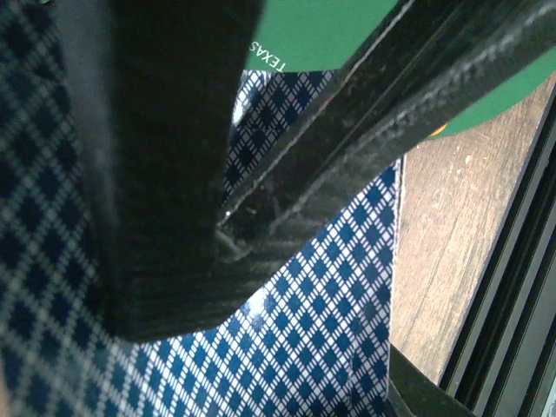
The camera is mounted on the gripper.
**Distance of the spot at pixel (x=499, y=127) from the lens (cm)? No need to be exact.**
I'd estimate 34 cm.

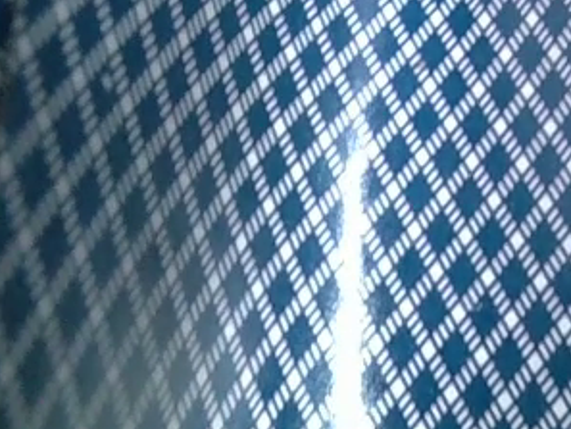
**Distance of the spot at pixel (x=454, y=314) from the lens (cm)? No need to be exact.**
I'd estimate 6 cm.

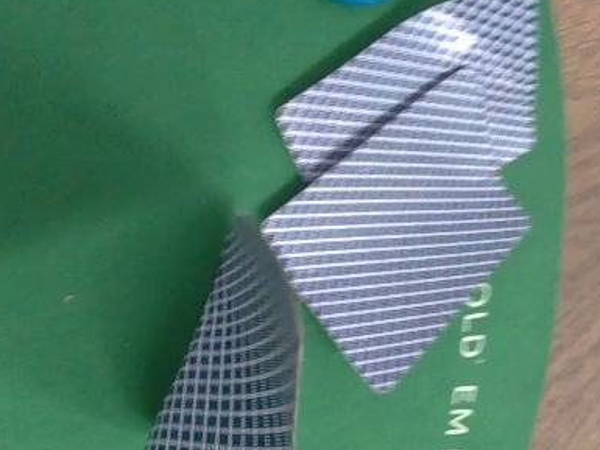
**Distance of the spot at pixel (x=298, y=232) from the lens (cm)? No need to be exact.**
I'd estimate 16 cm.

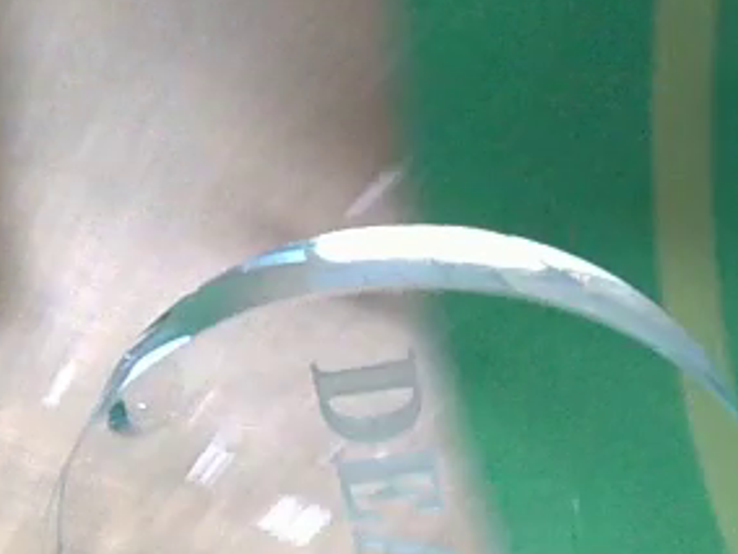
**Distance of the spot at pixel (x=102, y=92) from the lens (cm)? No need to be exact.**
I'd estimate 13 cm.

